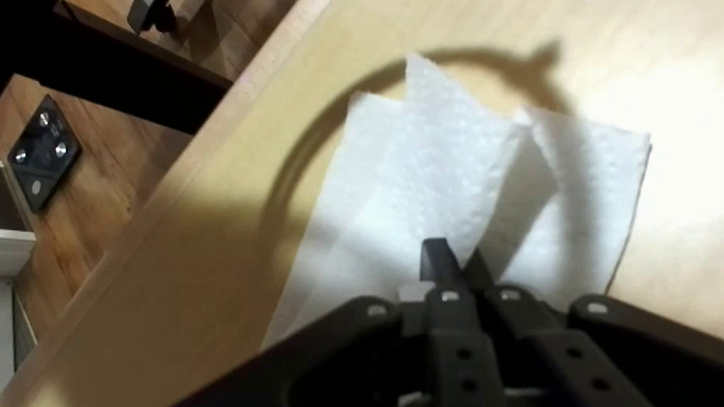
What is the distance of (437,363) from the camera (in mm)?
94

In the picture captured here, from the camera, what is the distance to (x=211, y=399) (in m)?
0.091

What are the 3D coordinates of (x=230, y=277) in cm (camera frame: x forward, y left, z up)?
(23.5, 5.8, -3.3)

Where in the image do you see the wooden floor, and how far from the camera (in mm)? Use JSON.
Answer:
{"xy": [97, 208], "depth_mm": 1475}

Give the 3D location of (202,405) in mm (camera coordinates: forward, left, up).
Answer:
(89, 27, -35)

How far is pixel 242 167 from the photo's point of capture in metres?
0.242

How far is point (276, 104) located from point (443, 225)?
4.26 inches

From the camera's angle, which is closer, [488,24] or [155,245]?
[488,24]

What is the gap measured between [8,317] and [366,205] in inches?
69.62

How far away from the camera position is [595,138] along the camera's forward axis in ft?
0.534

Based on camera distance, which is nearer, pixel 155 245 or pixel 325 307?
pixel 325 307

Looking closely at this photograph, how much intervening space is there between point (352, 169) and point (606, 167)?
0.086 meters

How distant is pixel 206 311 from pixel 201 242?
3.3 cm

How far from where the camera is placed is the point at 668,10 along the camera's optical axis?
6.53 inches

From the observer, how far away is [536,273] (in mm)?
163

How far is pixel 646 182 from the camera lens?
15.9cm

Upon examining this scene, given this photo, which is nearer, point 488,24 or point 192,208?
point 488,24

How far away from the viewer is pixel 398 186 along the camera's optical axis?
0.182 m
